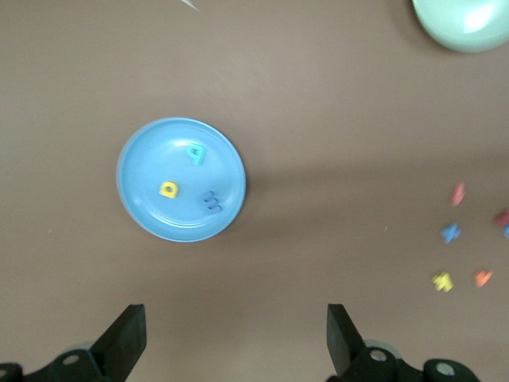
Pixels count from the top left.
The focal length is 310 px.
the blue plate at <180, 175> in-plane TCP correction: Left by 11.4 centimetres; up by 6.3 centimetres.
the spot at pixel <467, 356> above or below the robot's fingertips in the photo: Below.
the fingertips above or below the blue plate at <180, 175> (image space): Below.
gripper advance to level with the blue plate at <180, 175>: 34.3 centimetres.
